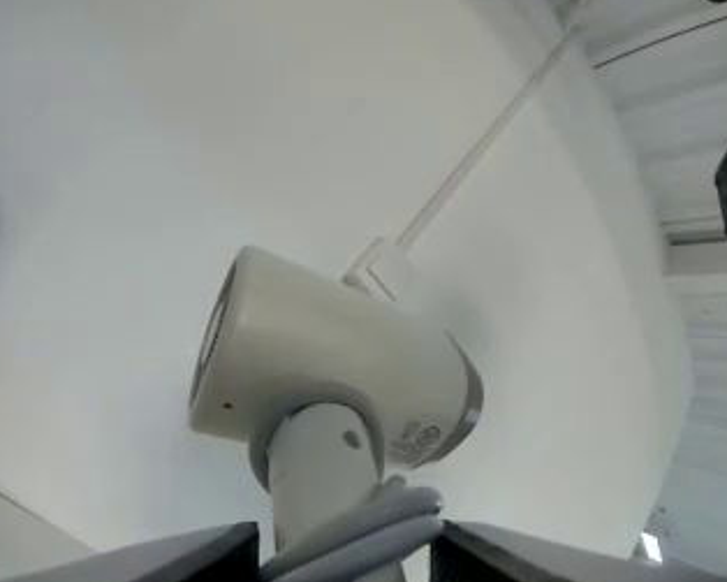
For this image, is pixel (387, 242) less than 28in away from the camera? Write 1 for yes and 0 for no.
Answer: 1
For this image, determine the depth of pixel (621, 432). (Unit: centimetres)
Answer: 100.1cm or so.
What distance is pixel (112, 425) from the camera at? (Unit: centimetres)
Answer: Around 36.6cm.
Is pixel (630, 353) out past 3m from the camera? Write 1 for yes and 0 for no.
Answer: 0
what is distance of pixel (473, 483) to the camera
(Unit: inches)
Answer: Estimated at 25.3in.
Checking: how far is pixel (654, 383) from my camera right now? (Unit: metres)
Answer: About 1.160m from the camera.
